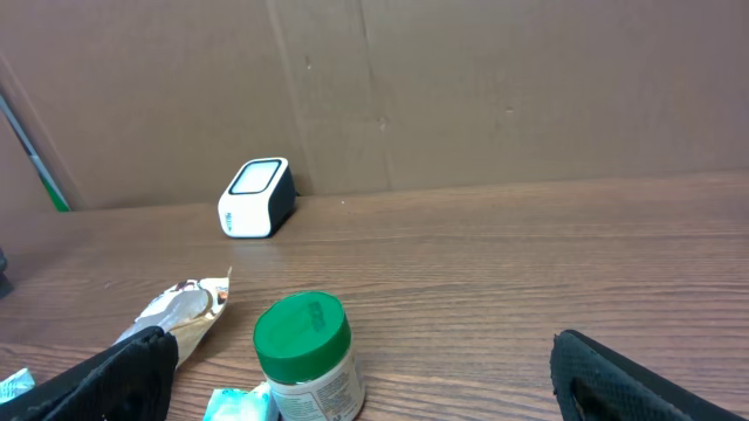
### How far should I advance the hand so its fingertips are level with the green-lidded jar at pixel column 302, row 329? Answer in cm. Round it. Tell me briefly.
About 13 centimeters along the axis.

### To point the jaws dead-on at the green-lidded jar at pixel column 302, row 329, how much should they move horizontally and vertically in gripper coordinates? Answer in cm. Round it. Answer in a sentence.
It's 5 centimeters to the left and 11 centimeters down in the gripper's frame.

